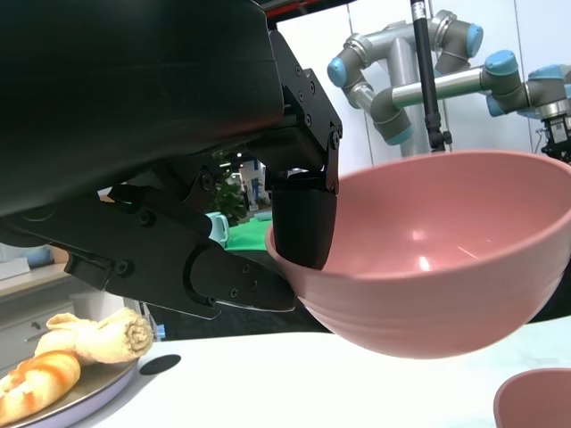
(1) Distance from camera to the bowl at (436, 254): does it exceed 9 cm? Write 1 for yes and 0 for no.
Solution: 1
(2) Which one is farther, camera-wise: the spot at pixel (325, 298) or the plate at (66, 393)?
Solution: The plate at (66, 393), it's more distant.
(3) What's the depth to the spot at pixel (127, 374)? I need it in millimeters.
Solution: 408 mm or so.
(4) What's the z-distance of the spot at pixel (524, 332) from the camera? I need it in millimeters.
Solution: The spot at pixel (524, 332) sits about 420 mm away.
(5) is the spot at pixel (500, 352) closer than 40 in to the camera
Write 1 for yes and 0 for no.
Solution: 1
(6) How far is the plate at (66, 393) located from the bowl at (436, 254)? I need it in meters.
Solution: approx 0.423 m
